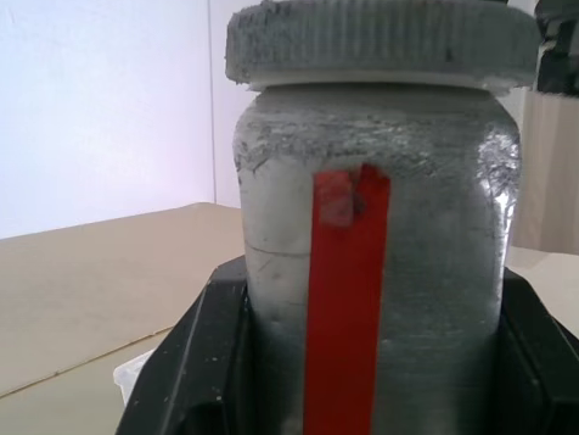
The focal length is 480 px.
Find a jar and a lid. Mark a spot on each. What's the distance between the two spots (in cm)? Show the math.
Jar: pixel (376, 297), depth ≈ 6.2 cm
Lid: pixel (378, 39), depth ≈ 5.7 cm
Difference across the image ≈ 3.2 cm
Depth difference = 6.2 - 5.7 = 0.5 cm
Total distance = √(difference across the image² + depth difference²) = √(3.2² + 0.5²) = 3.2 cm
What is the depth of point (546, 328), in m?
0.068
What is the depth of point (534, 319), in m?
0.070
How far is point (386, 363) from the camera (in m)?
0.064
